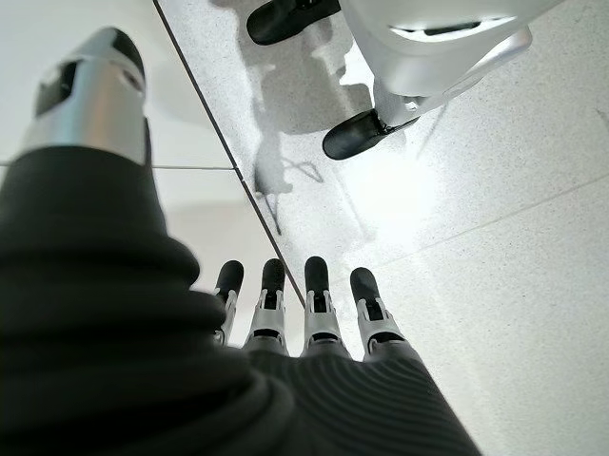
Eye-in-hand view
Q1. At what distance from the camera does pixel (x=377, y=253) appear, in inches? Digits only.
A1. 24.0

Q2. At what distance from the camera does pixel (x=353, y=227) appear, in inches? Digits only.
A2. 24.1

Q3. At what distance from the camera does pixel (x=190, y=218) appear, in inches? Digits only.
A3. 13.4

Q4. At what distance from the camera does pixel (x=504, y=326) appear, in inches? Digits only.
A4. 23.2

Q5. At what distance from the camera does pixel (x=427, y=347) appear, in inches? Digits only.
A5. 24.1

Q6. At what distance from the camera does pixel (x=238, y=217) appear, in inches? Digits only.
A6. 18.4

